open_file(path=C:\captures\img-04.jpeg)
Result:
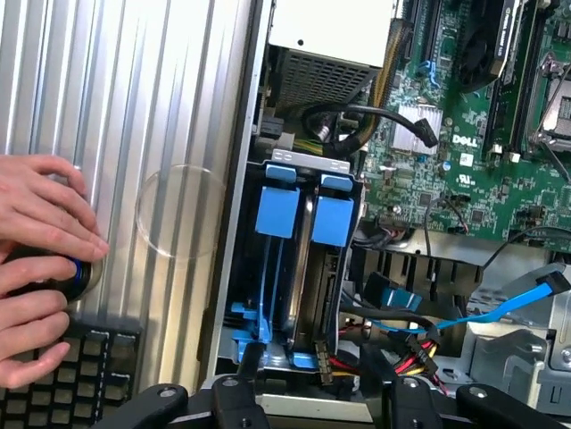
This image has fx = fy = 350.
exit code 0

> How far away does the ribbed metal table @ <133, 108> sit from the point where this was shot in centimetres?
34.3 centimetres
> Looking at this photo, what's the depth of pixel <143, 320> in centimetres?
35.6 centimetres
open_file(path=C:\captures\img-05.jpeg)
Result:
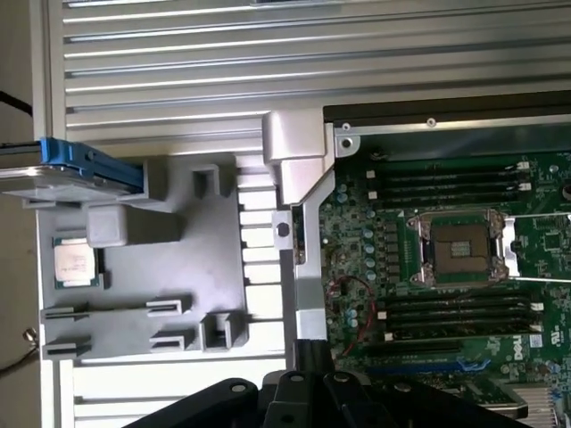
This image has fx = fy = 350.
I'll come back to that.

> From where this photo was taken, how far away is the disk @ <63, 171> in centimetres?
23.7 centimetres
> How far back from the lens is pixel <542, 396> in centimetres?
33.5 centimetres
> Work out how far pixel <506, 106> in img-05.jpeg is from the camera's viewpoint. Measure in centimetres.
20.5 centimetres
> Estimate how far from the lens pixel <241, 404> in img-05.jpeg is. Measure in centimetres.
9.6 centimetres
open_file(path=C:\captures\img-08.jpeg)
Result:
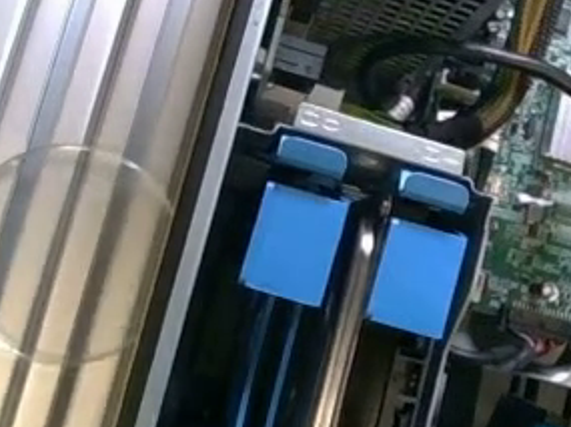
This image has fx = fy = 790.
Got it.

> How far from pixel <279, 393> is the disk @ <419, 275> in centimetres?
5.3 centimetres
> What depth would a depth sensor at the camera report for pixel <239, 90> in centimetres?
18.3 centimetres
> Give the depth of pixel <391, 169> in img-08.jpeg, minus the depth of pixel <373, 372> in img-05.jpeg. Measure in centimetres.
-14.3 centimetres
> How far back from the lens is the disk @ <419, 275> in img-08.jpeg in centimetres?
19.7 centimetres
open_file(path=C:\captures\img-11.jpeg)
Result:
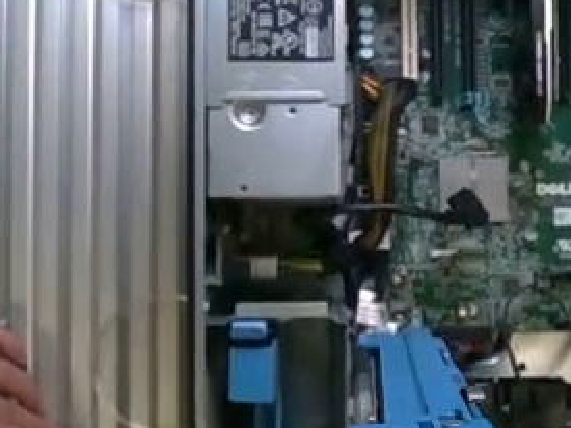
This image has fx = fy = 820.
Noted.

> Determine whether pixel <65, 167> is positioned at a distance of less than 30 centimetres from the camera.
No
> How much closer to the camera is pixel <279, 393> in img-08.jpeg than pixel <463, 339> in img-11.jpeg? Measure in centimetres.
30.8 centimetres
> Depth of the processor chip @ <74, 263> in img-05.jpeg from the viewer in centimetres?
36.2 centimetres
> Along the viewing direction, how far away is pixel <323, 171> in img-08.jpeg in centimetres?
19.1 centimetres
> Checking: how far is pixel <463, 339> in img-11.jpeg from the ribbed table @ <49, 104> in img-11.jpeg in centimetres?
32.1 centimetres
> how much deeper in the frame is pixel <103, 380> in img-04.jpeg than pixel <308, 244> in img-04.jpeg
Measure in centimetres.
11.8 centimetres
